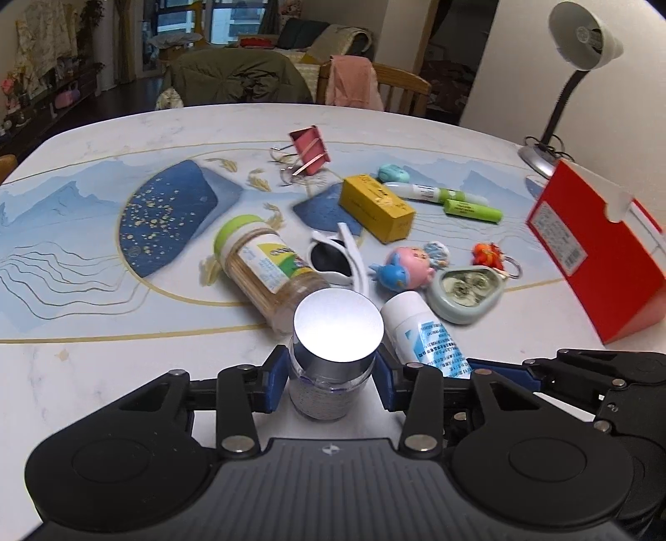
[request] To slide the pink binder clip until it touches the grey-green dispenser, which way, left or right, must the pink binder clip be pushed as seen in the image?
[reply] right
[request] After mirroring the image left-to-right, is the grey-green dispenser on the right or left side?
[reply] left
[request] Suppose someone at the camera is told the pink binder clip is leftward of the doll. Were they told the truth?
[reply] yes
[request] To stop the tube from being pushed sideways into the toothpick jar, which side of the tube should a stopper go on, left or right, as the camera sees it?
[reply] left
